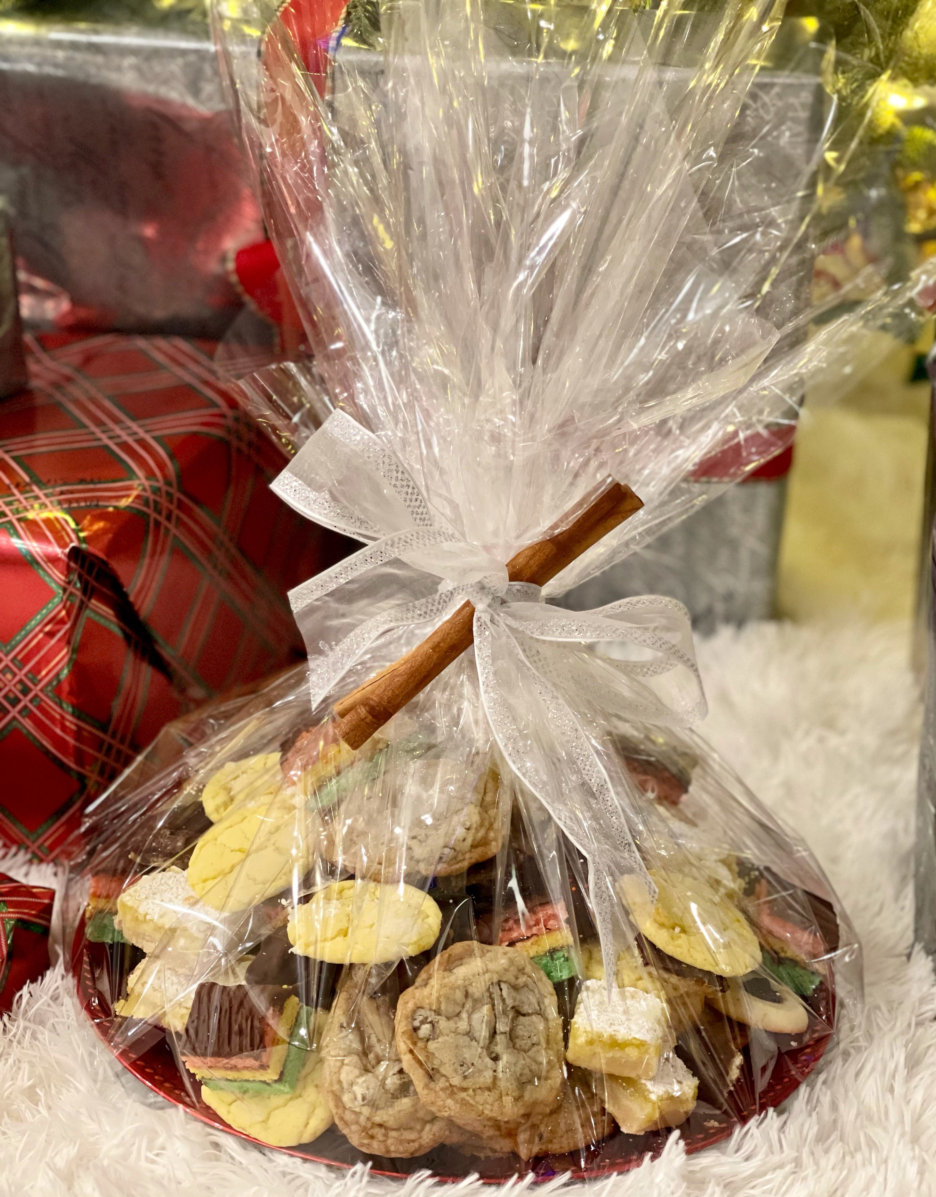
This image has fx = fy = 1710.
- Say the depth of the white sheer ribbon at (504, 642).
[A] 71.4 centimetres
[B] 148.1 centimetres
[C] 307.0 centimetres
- A
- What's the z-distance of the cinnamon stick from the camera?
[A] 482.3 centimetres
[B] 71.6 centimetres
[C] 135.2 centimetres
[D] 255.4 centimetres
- B
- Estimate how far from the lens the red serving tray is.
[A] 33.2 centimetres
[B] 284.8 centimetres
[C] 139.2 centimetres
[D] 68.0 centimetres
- D
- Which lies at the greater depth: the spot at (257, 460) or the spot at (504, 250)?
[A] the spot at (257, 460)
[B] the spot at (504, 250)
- A
